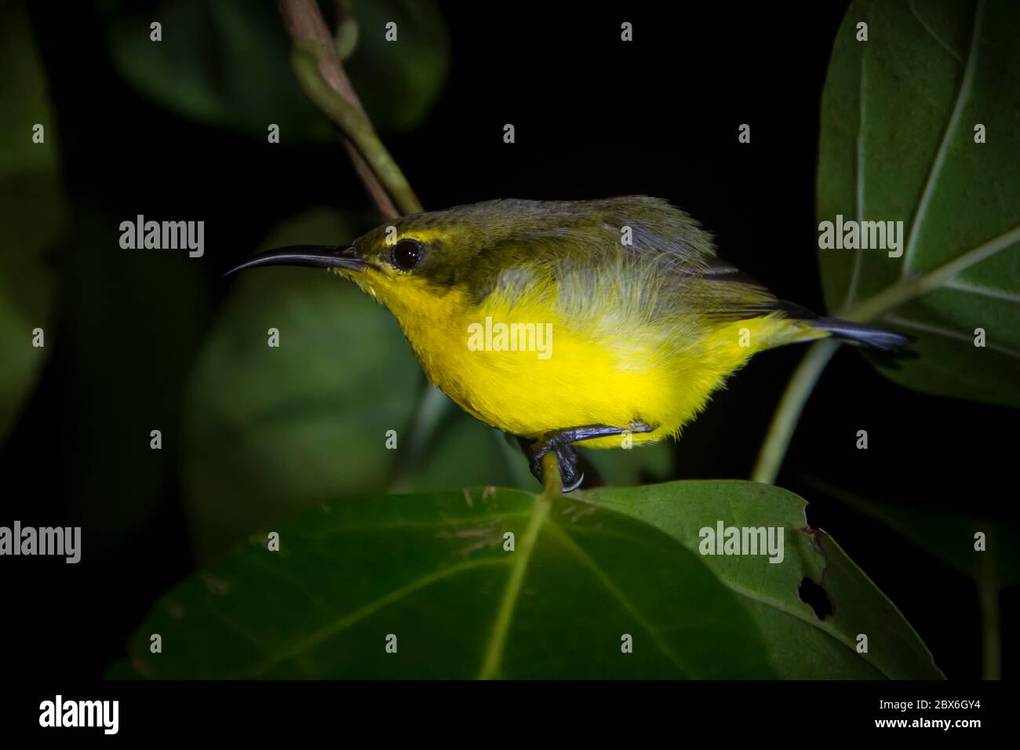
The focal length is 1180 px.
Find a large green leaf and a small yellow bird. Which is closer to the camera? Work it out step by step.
Large green leaf: pixel (526, 592), depth ≈ 15.8 cm
Small yellow bird: pixel (572, 313), depth ≈ 18.4 cm
Depths: 15.8 < 18.4
Closer: large green leaf
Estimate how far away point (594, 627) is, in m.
0.16
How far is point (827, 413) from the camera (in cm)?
23.5
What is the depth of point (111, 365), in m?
0.22
